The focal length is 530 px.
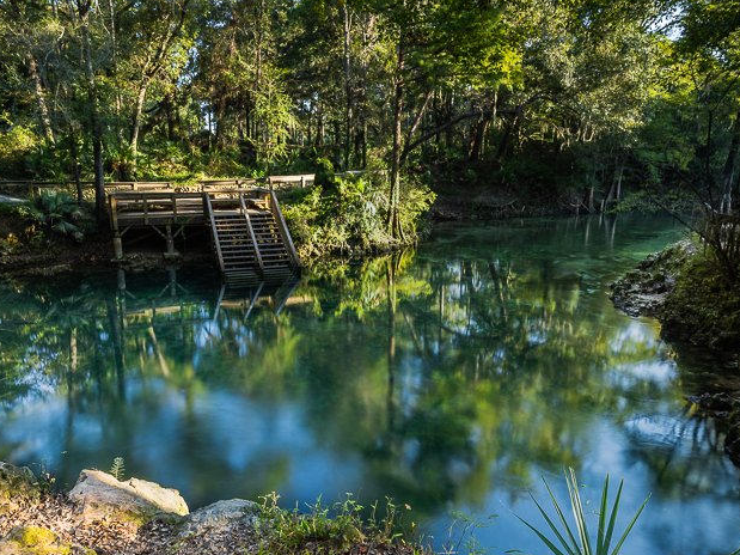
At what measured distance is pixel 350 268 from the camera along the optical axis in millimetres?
19972

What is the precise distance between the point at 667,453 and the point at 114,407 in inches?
328

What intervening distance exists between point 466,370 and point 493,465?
3612 millimetres

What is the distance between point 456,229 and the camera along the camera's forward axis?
30.5 m

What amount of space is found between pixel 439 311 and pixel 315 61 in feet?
59.0

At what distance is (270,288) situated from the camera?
16.3 meters

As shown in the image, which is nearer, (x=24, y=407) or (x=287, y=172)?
(x=24, y=407)

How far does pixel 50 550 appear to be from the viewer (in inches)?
148

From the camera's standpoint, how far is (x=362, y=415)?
27.5ft

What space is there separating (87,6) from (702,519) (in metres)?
23.4

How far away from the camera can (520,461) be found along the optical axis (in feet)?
23.5

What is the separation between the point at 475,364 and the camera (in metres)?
10.9

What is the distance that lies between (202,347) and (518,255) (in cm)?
1567

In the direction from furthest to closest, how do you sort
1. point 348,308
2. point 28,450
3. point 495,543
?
point 348,308, point 28,450, point 495,543

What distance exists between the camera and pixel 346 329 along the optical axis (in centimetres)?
1281

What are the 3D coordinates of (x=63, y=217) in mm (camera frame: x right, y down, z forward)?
(-10387, -2029, 17131)

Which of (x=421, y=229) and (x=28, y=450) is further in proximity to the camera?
(x=421, y=229)

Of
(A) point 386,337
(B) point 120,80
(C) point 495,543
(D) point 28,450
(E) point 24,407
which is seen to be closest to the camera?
(C) point 495,543

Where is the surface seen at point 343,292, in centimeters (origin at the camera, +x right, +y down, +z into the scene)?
(-88, 49, 1640)

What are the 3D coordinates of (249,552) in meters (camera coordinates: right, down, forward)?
(-0.95, 2.13, 3.95)

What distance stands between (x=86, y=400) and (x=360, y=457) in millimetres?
4937

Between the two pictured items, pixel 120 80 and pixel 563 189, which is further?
pixel 563 189

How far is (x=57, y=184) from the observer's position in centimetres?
1782
